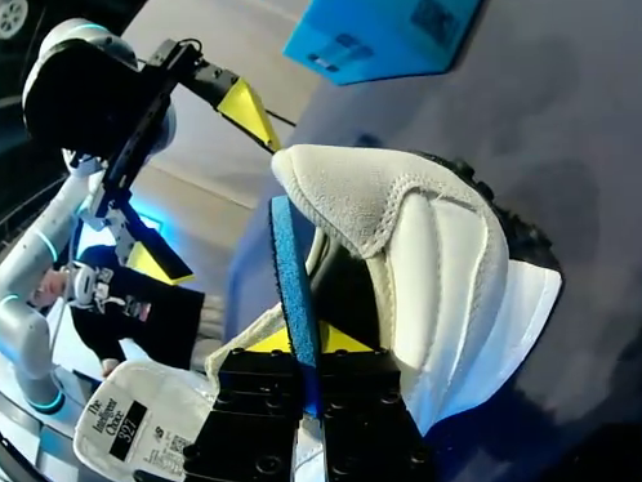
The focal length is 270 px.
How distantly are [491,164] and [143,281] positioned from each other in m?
1.247

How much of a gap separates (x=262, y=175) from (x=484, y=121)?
1.803 metres

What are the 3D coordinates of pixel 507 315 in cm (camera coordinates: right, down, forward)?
(7.6, 3.1, 8.9)

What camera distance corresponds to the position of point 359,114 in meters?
0.363

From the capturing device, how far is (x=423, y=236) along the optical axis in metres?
0.075

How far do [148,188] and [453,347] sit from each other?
6.915ft

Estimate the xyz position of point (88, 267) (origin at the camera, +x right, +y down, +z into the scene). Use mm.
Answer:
(-950, 128, 808)

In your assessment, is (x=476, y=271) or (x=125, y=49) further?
(x=125, y=49)

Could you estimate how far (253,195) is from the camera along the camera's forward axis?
197.9cm

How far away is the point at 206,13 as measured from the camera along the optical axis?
1051 millimetres

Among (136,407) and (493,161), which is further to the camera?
(493,161)

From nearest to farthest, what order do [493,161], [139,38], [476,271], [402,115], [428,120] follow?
[476,271] < [493,161] < [428,120] < [402,115] < [139,38]

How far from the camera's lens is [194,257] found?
2.020m

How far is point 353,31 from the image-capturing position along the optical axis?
0.718 ft

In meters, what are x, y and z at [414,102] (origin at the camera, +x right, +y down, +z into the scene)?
(0.098, -0.141, 0.242)

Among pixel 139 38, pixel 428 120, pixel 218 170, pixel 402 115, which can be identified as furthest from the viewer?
pixel 218 170

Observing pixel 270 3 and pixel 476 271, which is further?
pixel 270 3

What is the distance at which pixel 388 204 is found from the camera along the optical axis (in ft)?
0.253

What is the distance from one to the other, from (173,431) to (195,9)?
5.975ft

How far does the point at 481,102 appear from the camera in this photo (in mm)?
160

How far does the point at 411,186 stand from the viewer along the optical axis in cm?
7.7

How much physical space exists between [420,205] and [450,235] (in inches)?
0.54

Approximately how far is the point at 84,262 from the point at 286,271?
1.246 meters
